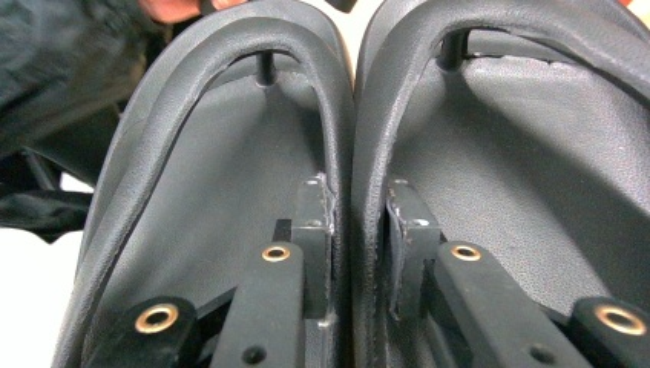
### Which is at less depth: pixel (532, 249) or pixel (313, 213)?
pixel (313, 213)

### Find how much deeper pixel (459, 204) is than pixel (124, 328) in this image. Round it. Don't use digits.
eight centimetres

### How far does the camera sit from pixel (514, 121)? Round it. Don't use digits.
sixteen centimetres

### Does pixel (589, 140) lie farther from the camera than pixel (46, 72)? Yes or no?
no

